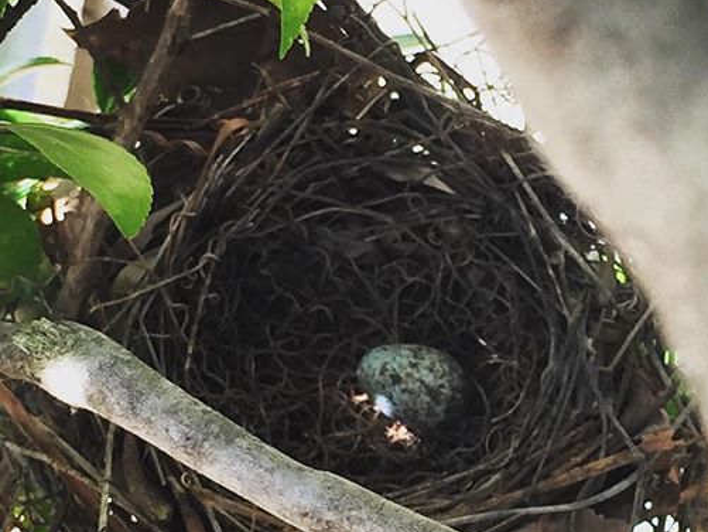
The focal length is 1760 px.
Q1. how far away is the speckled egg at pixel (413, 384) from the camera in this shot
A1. Roughly 40.5 cm.

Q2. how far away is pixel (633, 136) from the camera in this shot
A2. Roughly 17.9 cm.

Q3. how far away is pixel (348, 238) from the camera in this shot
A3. Roughly 42.1 cm.

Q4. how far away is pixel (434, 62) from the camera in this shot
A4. Roughly 39.0 cm.

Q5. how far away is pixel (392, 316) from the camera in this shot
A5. Roughly 43.3 cm.

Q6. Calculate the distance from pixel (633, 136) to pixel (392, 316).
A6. Roughly 25.7 cm.

